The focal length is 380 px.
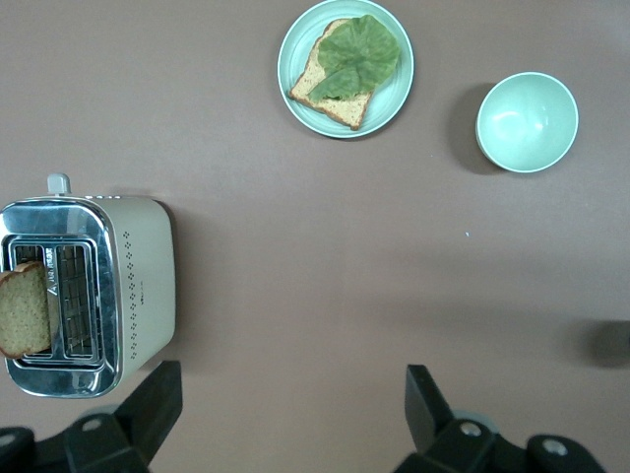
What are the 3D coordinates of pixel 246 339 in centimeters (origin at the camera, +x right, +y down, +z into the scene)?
(-11.9, 16.4, 63.4)

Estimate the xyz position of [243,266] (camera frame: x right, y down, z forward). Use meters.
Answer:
(-0.121, 0.042, 0.620)

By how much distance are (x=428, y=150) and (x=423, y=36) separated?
16.7 centimetres

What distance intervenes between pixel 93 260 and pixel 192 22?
390 millimetres

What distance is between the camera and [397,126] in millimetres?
581

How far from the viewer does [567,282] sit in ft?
1.94

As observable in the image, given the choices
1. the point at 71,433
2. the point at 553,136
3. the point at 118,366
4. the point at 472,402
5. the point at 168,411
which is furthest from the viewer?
the point at 472,402

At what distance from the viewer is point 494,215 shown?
0.59 meters

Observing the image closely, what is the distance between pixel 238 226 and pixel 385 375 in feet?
1.12

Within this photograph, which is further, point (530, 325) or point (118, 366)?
point (530, 325)

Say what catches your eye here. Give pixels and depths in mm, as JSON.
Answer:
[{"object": "toaster", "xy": [134, 281], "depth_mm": 490}]

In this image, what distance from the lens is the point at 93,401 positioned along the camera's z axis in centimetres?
66.1

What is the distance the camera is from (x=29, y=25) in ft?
1.96

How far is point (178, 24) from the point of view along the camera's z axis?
583mm

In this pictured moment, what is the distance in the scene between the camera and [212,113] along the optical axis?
59.5 centimetres

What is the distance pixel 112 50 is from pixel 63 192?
25.4 centimetres

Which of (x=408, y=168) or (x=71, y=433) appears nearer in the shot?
(x=71, y=433)

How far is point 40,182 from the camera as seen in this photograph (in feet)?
2.05
